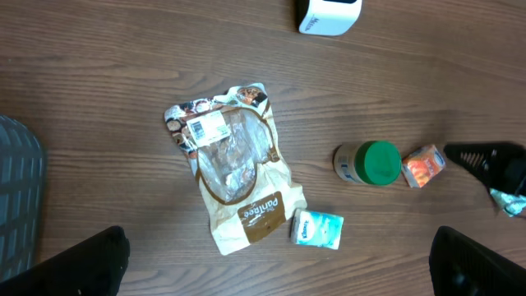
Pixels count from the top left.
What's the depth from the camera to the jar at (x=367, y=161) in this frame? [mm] 374
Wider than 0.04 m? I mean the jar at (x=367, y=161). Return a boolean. True
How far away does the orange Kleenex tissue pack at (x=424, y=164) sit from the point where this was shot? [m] 0.472
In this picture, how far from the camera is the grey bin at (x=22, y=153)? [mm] 253
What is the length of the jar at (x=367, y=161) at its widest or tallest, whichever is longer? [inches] 3.9
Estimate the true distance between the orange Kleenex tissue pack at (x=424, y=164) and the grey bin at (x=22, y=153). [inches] 22.1
